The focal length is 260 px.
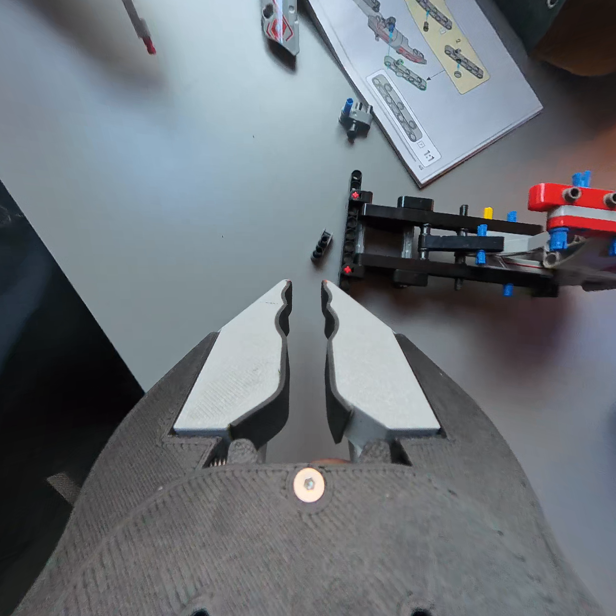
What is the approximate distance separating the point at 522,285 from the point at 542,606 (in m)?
0.18

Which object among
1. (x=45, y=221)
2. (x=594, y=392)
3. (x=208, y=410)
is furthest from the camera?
(x=594, y=392)

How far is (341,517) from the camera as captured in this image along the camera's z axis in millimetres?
46

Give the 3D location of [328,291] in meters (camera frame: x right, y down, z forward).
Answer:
(0.010, -0.008, 0.123)

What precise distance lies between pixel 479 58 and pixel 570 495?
0.34 m

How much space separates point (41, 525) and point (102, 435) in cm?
7.3

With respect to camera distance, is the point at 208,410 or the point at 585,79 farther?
the point at 585,79

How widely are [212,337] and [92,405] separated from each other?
0.25 metres

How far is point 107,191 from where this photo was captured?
166mm

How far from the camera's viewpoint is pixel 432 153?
19.1 centimetres

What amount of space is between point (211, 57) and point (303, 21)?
73 millimetres

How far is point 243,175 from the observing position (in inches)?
6.96

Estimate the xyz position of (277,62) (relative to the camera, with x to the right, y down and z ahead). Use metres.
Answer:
(-0.022, -0.175, 0.184)

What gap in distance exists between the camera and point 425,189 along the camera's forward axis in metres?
0.19

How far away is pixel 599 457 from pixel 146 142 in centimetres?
39.3

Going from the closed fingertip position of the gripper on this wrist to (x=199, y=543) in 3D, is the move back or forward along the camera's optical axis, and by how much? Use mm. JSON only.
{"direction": "back", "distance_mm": 110}

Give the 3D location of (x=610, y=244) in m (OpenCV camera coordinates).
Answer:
(0.124, -0.026, 0.106)

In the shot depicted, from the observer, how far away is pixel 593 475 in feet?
0.63

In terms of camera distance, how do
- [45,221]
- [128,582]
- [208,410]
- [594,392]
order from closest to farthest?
[128,582] < [208,410] < [45,221] < [594,392]

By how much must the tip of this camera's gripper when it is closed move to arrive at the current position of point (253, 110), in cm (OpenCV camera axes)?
(-3.7, -12.4, 2.7)

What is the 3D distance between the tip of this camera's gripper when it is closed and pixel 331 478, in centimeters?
11.3

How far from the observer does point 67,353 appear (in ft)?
0.74

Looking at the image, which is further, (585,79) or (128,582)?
(585,79)

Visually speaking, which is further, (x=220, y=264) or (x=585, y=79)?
(x=585, y=79)

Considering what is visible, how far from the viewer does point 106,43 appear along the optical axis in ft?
0.56

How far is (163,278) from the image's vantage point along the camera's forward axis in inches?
6.58

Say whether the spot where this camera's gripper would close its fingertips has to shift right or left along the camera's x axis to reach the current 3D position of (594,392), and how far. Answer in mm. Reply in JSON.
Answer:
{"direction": "right", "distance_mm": 218}
